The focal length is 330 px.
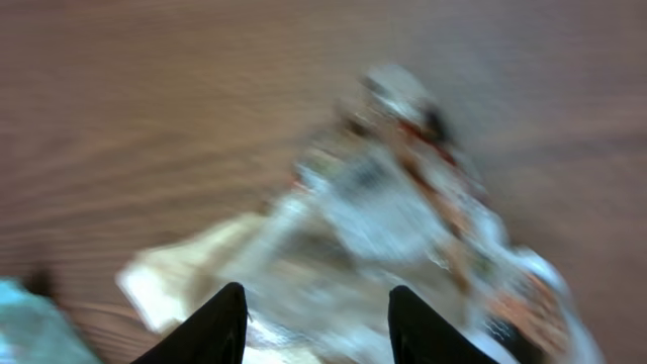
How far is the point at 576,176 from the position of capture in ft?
0.498

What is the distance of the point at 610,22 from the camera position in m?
0.143

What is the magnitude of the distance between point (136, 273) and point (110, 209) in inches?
1.89

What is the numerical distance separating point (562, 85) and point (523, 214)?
0.063 metres

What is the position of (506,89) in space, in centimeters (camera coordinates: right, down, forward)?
(8.9, -4.4, 15.6)

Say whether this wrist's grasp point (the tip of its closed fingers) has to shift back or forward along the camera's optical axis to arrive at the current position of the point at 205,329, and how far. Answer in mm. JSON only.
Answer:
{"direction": "back", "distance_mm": 29}

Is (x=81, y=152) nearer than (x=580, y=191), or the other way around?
(x=580, y=191)

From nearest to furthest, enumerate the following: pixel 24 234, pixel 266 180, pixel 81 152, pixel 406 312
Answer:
pixel 406 312 → pixel 266 180 → pixel 81 152 → pixel 24 234

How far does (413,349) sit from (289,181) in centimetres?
13.0

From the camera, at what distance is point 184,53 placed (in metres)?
0.199

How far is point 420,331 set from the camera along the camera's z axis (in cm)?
6.8

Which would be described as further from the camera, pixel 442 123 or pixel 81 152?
pixel 81 152

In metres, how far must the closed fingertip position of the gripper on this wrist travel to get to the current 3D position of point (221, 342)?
0.031

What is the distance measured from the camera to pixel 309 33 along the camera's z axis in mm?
177

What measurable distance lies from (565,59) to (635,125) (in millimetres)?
42

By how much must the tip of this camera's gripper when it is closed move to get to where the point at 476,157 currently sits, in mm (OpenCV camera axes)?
(78, -46, 68)

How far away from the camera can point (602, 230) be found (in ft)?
0.496

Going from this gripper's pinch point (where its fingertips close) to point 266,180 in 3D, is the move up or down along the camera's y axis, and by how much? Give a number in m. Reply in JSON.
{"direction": "up", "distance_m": 0.035}

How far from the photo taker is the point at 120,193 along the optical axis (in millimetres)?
223

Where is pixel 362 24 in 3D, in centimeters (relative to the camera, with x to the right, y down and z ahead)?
(2.2, -8.1, 17.0)

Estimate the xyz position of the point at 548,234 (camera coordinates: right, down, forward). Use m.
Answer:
(0.110, 0.026, 0.157)

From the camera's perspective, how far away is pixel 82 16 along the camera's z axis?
217 millimetres

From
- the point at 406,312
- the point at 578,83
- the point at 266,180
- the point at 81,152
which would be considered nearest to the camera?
the point at 406,312

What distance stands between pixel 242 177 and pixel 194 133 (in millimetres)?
42

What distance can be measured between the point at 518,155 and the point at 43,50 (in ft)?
1.016

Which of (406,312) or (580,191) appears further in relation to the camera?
(580,191)

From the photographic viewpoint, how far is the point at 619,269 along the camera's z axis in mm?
151
